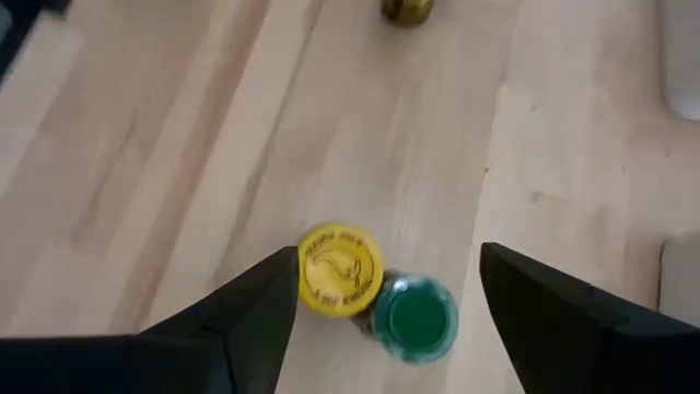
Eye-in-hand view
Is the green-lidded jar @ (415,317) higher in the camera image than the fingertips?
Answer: No.
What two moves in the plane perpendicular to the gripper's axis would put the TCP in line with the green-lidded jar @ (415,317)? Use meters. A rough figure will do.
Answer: You'd move 0.02 m right and 0.07 m down.
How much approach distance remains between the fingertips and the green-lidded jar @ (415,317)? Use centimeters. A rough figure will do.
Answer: Looks like 5 cm.
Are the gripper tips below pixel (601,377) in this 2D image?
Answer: No.
